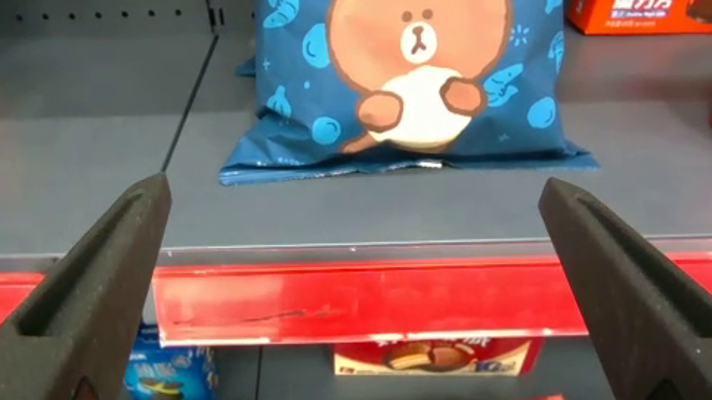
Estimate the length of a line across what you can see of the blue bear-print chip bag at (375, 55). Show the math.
Physical size ≈ 16.6 cm
Edges: (256, 62), (563, 46)
Size in pixels = √((563 - 256)² + (62 - 46)²) = 307 px
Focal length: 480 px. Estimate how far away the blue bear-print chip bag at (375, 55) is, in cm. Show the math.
Distance = focal length · physical size / size in pixels = 480 · 16.6 / 307 = 26.0 cm
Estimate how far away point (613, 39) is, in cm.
42.2
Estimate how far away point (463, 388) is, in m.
0.598
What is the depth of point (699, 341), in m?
0.075
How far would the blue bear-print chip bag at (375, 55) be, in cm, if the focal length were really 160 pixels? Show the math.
Distance = focal length · physical size / size in pixels = 160 · 16.6 / 307 = 8.7 cm
